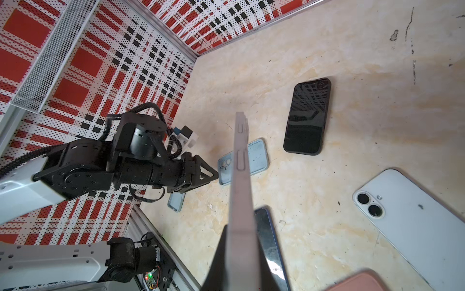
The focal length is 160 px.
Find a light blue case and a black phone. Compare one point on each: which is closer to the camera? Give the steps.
Light blue case: pixel (259, 163), depth ≈ 38.2 cm
Black phone: pixel (310, 97), depth ≈ 33.5 cm
Depths: 33.5 < 38.2
Answer: black phone
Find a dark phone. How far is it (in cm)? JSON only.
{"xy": [265, 229], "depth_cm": 31.3}
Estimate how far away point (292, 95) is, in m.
0.366
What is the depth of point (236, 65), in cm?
57.5
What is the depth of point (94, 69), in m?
0.596
